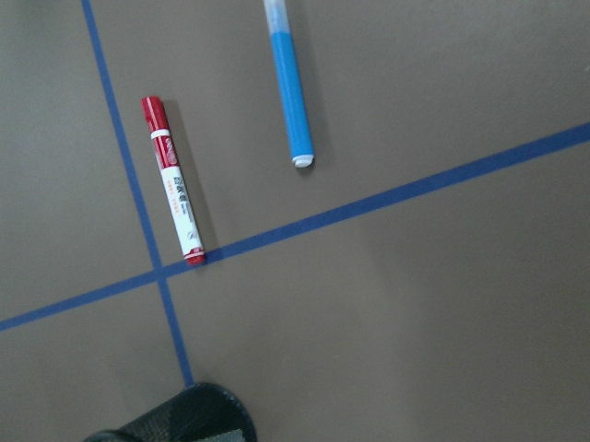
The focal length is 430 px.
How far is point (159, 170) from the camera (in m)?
0.35
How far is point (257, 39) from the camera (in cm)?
32.2
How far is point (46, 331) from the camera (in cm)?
42.0
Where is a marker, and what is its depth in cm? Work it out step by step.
Position in the image: (194, 252)
Edge pixels: (149, 97), (196, 263)
Apparent size = sqrt((196 - 149)**2 + (263 - 97)**2) = 173 px
True size ~ 14.3 cm
Distance from the camera = focal length * true size / apparent size = 430 * 14.3 / 173 = 35.5 cm
